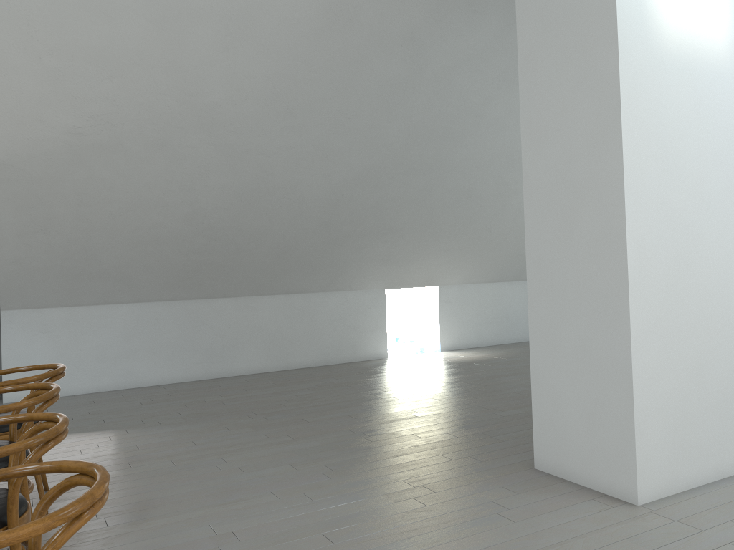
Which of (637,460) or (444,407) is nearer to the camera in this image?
(637,460)

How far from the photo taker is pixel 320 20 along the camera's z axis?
4.75 metres

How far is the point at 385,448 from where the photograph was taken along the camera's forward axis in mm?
4204

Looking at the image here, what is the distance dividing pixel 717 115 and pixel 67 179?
15.4 ft

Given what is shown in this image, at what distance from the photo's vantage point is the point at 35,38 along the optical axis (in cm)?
416

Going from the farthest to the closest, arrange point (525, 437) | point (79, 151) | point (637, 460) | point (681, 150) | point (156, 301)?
point (156, 301) > point (79, 151) > point (525, 437) > point (681, 150) > point (637, 460)

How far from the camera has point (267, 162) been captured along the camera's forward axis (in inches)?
228

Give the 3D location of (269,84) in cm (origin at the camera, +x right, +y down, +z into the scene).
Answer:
(-78, -137, 508)

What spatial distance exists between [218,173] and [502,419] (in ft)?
10.5

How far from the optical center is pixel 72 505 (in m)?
1.36

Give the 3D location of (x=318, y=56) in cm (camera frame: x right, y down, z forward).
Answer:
(-38, -157, 502)

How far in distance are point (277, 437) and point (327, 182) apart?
266 cm

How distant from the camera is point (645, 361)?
314cm

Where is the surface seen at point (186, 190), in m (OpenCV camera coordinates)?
(-1.63, -0.59, 5.73)

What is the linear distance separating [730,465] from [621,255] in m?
1.39

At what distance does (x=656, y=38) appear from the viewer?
3.26 m

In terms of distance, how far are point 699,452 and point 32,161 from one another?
195 inches

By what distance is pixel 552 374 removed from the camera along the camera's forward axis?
3.56 meters

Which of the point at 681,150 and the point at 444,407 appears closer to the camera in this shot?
the point at 681,150

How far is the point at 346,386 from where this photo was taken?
6.45 metres

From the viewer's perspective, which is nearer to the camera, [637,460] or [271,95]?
[637,460]

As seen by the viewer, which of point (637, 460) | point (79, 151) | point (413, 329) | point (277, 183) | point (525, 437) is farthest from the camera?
point (413, 329)

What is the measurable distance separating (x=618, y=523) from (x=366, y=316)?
5.45 metres
